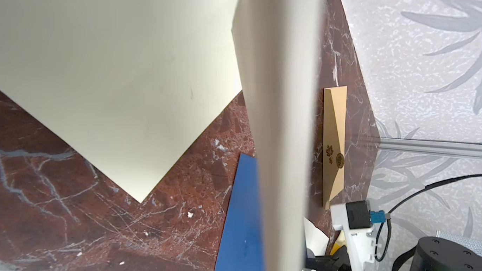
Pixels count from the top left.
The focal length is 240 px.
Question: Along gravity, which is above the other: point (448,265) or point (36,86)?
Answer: Point (448,265)

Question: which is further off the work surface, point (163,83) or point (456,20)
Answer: Point (456,20)

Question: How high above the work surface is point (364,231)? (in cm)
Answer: Roughly 12.7cm

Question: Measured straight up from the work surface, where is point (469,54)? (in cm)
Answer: Roughly 20.4cm

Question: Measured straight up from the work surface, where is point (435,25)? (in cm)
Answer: Roughly 14.2cm

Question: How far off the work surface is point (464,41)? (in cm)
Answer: Roughly 19.2cm

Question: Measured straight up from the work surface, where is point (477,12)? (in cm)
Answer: Roughly 20.4cm

